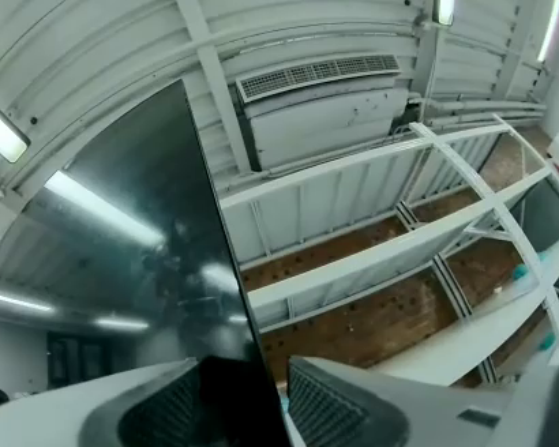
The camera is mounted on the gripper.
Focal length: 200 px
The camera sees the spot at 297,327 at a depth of 1.1 metres.
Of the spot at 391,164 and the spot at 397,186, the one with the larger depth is the spot at 397,186.
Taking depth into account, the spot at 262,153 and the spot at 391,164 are 0.9 metres apart.
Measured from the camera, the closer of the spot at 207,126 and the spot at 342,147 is the spot at 207,126.
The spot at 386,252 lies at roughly 0.6 metres from the camera.
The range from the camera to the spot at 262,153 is 1.5 metres.
